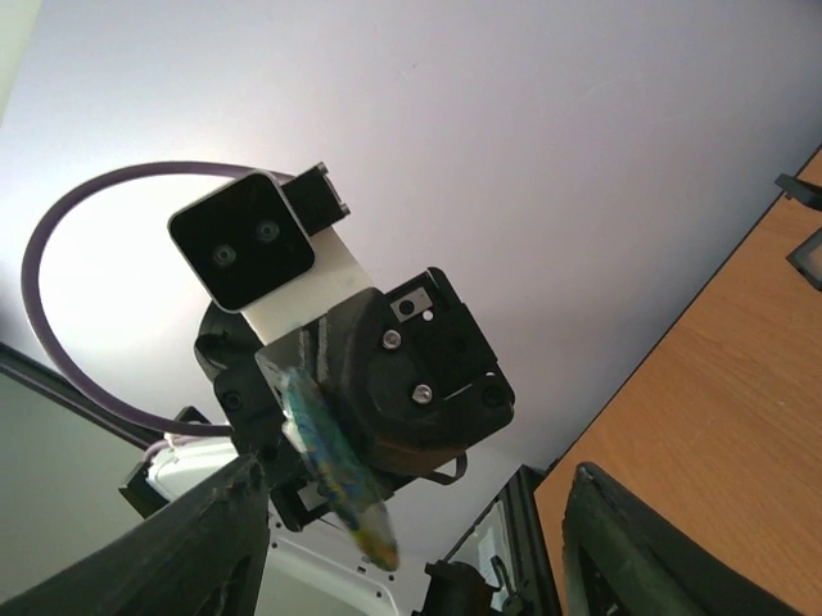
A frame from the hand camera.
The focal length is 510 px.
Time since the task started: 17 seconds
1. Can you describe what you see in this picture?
I see a black robot arm part with a camera-like device and a purple cable, a blurry colourful object in front of it, my dark gripper fingers at the bottom, and a wooden surface beside a pale wall.
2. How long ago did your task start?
It started 17 seconds ago.
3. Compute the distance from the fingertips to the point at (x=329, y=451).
0.8 inches
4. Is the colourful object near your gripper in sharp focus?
No, it looks blurred.
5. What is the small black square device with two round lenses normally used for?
It looks like a camera, which is normally used to capture images.
